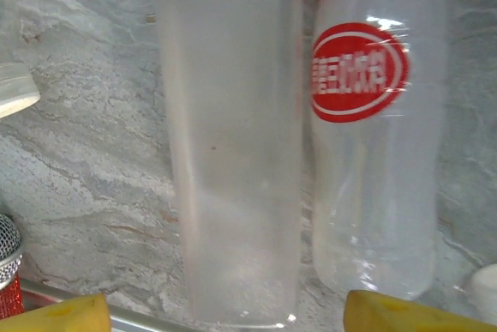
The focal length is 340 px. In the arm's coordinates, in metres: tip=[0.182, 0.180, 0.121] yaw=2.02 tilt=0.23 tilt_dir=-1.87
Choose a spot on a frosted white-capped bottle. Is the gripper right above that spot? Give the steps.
Frosted white-capped bottle: pixel (380, 49)
Spot straight below the gripper: (248, 228)
Error right in the image ≈ 0.048 m
Error up in the image ≈ 0.071 m
Image right, in the arm's axes = (cos(yaw), sin(yaw)) = (cos(2.02), sin(2.02)) = (-0.434, 0.901)
Image up, in the arm's axes = (-sin(yaw), cos(yaw)) = (-0.901, -0.434)
Move = error right × image right + error up × image up = 0.048 × (-0.434, 0.901) + 0.071 × (-0.901, -0.434) = (-0.085, 0.012) m
Goal = tip + move = (0.182, 0.180) + (-0.085, 0.012) = (0.097, 0.192) m
Length of the move = √((-0.085)² + 0.012²) = 0.086 m
Lined up (within 0.02 m)? 0.086 ≥ 0.02, so no
